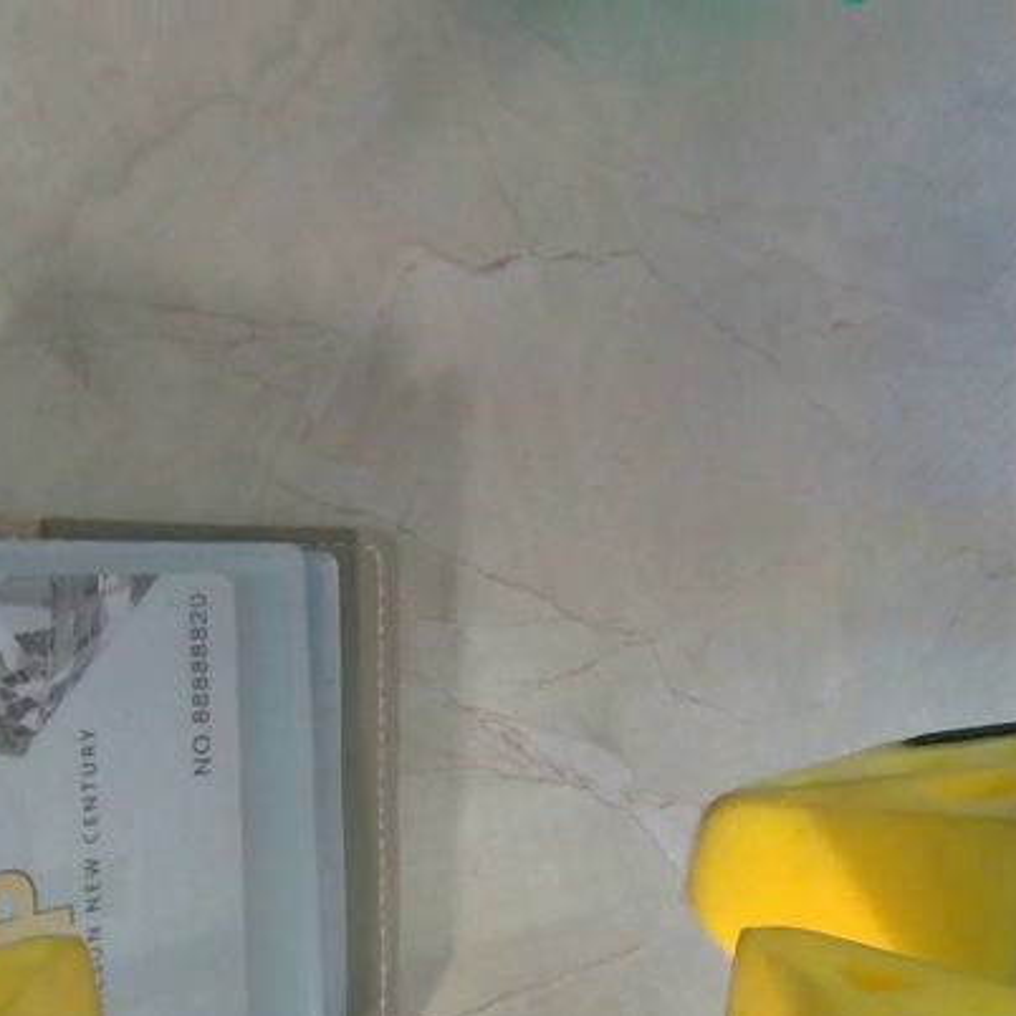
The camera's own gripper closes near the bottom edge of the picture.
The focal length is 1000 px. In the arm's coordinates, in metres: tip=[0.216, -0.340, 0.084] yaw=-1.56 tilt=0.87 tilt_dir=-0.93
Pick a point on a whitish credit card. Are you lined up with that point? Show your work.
Whitish credit card: pixel (16, 835)
Where the gripper would land if it went straight down: (128, 881)
Offset right in the picture ≈ -0.015 m
Offset up in the picture ≈ 0.008 m
Picture right, in the arm's axes = (cos(yaw), sin(yaw)) = (cos(-1.56), sin(-1.56)) = (0.011, -1.000)
Picture up, in the arm's axes = (-sin(yaw), cos(yaw)) = (1.000, 0.011)
Move = offset right × picture right + offset up × picture up = -0.015 × (0.011, -1.000) + 0.008 × (1.000, 0.011) = (0.008, 0.015) m
Goal = tip + move = (0.216, -0.340) + (0.008, 0.015) = (0.224, -0.325) m
Length of the move = √(0.008² + 0.015²) = 0.017 m
Lined up (within 0.02 m)? 0.017 < 0.02, so yes
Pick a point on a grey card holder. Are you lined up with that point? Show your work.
Grey card holder: pixel (370, 835)
Where the gripper would land if it went straight down: (128, 881)
Offset right in the picture ≈ 0.050 m
Offset up in the picture ≈ -0.003 m
Picture right, in the arm's axes = (cos(yaw), sin(yaw)) = (cos(-1.56), sin(-1.56)) = (0.011, -1.000)
Picture up, in the arm's axes = (-sin(yaw), cos(yaw)) = (1.000, 0.011)
Move = offset right × picture right + offset up × picture up = 0.050 × (0.011, -1.000) + (-0.003) × (1.000, 0.011) = (-0.002, -0.050) m
Goal = tip + move = (0.216, -0.340) + (-0.002, -0.050) = (0.214, -0.390) m
Length of the move = √((-0.002)² + (-0.050)²) = 0.050 m
Lined up (within 0.02 m)? 0.050 ≥ 0.02, so no
